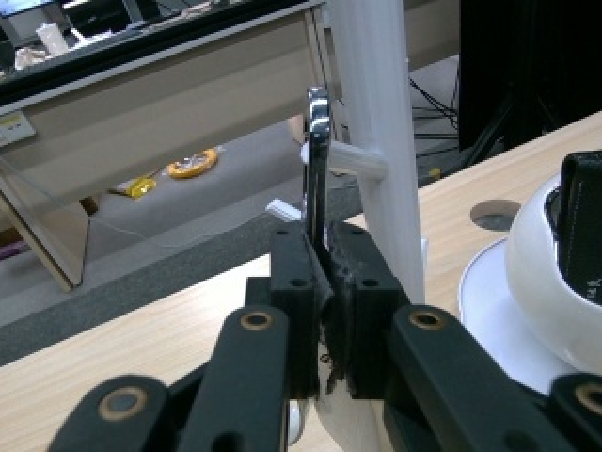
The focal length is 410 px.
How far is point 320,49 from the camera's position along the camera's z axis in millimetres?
1433

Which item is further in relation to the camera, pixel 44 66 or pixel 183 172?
pixel 183 172

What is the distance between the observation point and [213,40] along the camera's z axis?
49.53 inches

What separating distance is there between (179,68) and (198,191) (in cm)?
68.4

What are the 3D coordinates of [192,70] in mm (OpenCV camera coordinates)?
(-346, -496, 1290)

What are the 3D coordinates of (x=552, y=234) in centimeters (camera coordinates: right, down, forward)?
(12.4, 0.4, 20.6)

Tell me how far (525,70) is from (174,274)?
125.1cm

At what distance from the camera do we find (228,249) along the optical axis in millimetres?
1463

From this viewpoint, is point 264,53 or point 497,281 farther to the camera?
point 264,53

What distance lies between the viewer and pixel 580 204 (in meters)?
0.20

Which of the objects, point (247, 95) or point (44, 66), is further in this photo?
point (247, 95)

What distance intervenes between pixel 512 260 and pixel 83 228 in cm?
178.4

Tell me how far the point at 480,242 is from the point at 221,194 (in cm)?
151.7

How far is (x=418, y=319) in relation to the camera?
73mm

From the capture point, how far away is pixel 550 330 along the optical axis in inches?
8.47

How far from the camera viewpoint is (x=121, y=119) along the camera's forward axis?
127.1 cm

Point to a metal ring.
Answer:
(316, 149)

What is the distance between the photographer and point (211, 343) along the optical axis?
337mm
